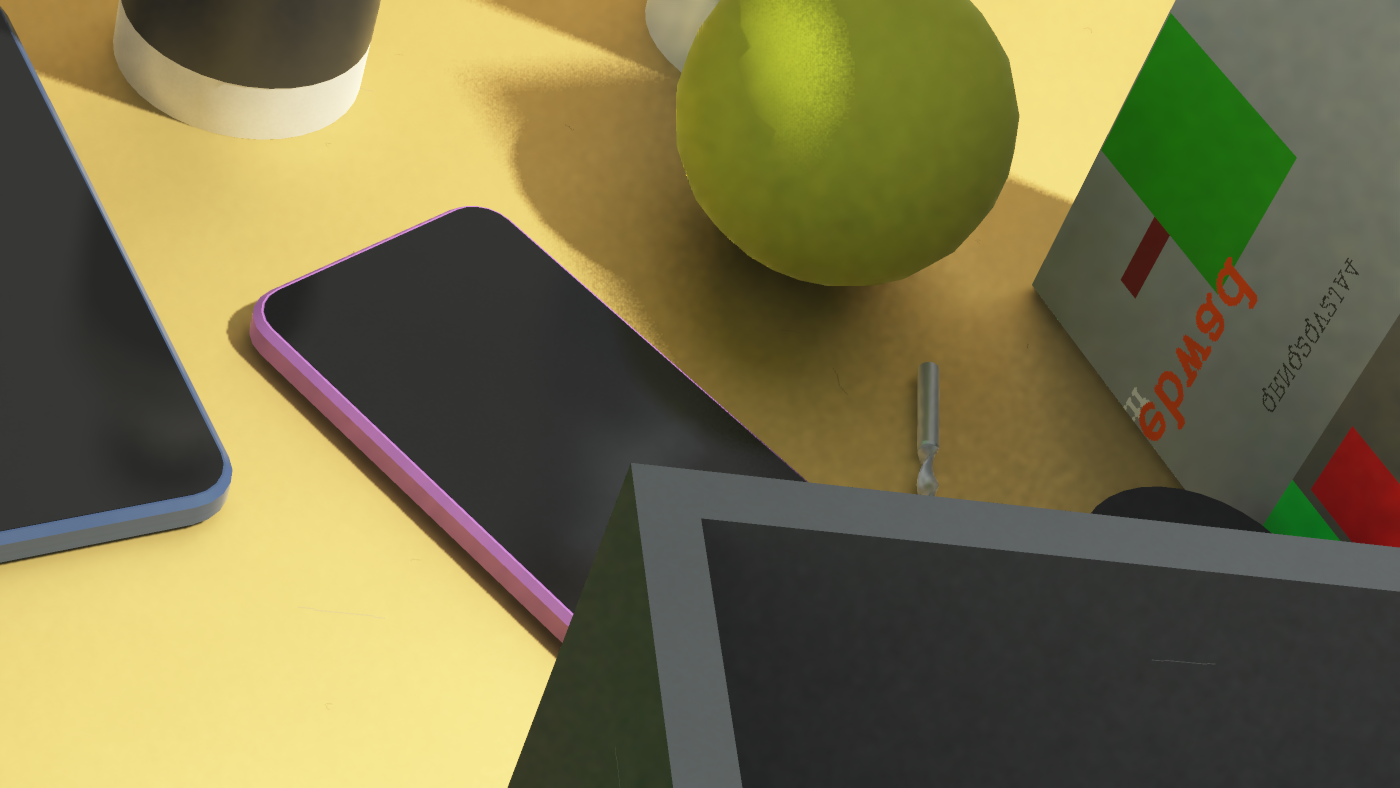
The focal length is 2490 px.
**Give the depth of point (265, 297) relative to the camera. (in cm)**
52.0

**Work out how far point (1266, 623) is from the camera's viewpoint. (in cm)**
38.3

**How far from the camera would you say point (1012, 204) is, in cm?**
63.0

**need distance point (1012, 204) to point (1197, 37)
(in cm)**
9.5

**Depth to point (1197, 37), please. (in cm)**
54.5

